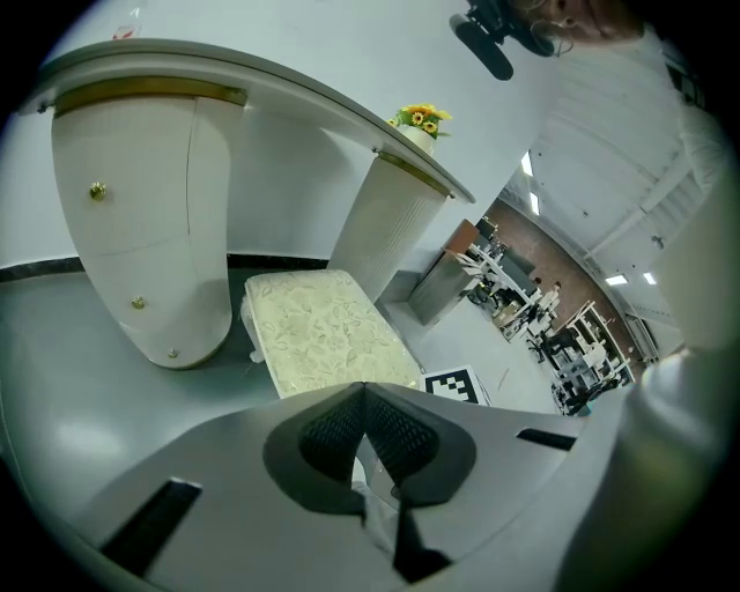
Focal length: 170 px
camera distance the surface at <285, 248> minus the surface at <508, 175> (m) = -0.304
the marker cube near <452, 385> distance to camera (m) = 0.170
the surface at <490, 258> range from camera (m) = 2.949
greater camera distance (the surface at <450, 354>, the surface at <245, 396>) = surface at <450, 354>
